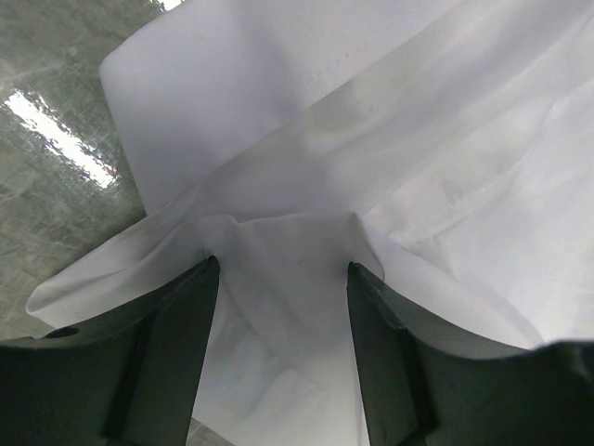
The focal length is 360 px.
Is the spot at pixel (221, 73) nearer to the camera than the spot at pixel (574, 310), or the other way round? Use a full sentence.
Between the spot at pixel (574, 310) and the spot at pixel (221, 73), the one more in the foreground is the spot at pixel (221, 73).
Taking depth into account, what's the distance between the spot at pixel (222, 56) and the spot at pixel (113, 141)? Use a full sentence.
The segment joining the spot at pixel (222, 56) and the spot at pixel (113, 141) has a length of 4.8 centimetres.
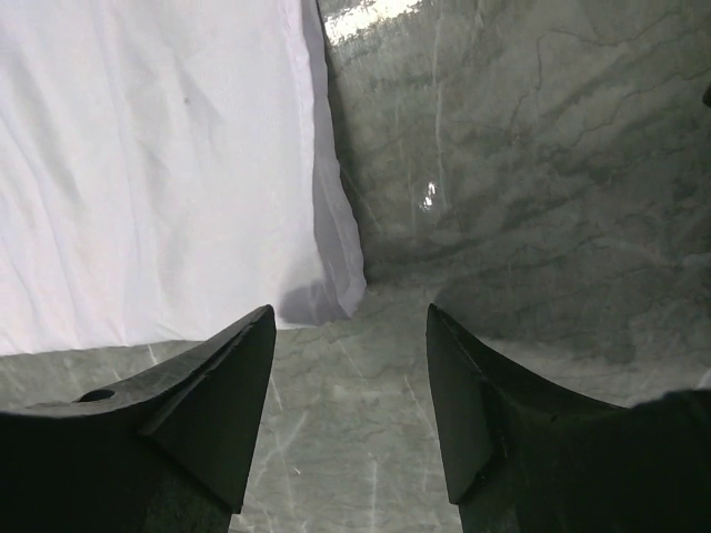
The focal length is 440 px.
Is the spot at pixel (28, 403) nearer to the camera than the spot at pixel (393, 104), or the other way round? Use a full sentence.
Between the spot at pixel (393, 104) and the spot at pixel (28, 403), the one more in the foreground is the spot at pixel (393, 104).
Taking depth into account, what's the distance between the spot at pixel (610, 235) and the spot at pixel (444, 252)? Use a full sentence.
The segment joining the spot at pixel (610, 235) and the spot at pixel (444, 252) has a length of 4.6 centimetres.
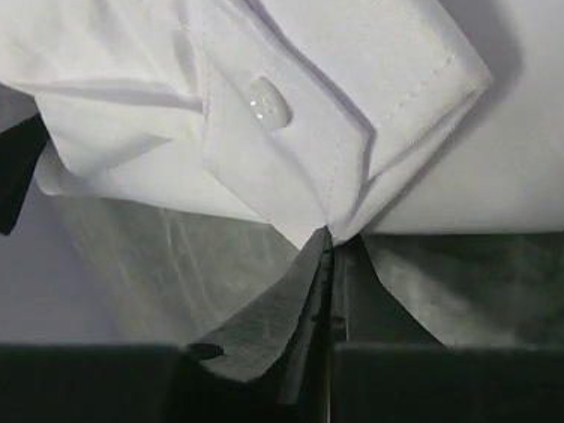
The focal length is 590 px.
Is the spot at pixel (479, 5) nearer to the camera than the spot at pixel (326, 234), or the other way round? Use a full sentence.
Between the spot at pixel (326, 234) and the spot at pixel (479, 5), the one more in the foreground is the spot at pixel (479, 5).
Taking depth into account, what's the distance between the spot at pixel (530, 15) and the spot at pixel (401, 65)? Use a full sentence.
The segment joining the spot at pixel (530, 15) and the spot at pixel (401, 65) has a length of 2.4 centimetres.
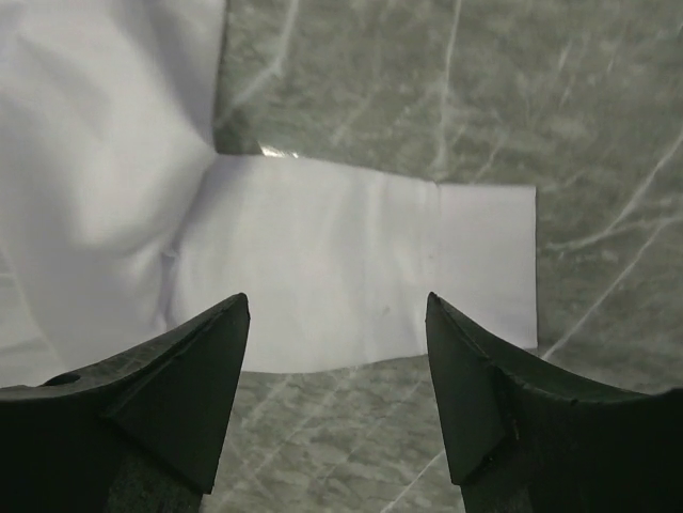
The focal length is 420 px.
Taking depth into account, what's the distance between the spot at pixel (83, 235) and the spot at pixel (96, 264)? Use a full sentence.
The segment joining the spot at pixel (83, 235) and the spot at pixel (96, 264) has a length of 2.0 centimetres.
